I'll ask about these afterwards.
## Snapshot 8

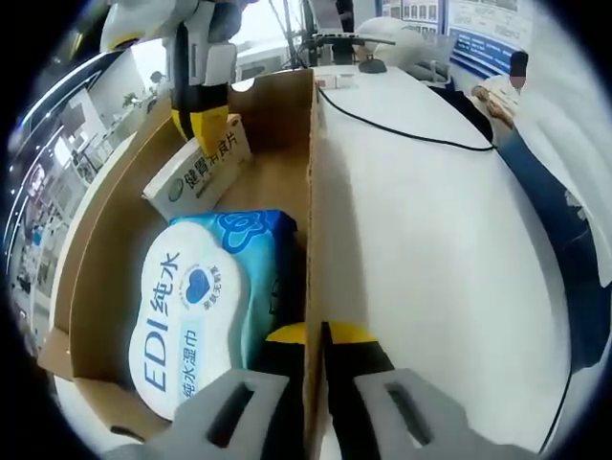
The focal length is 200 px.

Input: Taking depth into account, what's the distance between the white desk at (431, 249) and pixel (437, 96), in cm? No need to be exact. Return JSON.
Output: {"answer_cm": 40}
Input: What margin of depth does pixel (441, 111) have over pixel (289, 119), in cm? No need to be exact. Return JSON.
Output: {"answer_cm": 8}
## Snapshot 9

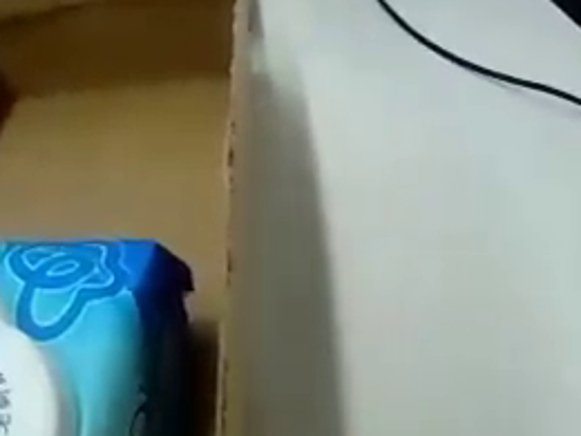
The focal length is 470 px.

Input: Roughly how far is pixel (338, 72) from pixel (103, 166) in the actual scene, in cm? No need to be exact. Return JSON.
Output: {"answer_cm": 13}
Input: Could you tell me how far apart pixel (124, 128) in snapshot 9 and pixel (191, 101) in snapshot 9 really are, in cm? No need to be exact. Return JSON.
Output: {"answer_cm": 4}
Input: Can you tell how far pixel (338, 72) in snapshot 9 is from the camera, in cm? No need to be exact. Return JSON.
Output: {"answer_cm": 25}
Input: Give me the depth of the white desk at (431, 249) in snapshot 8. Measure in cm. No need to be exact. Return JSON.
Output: {"answer_cm": 14}
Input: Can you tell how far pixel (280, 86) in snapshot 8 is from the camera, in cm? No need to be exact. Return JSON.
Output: {"answer_cm": 17}
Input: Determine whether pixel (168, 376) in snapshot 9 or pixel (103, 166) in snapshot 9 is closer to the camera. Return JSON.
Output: {"answer": "pixel (168, 376) in snapshot 9"}
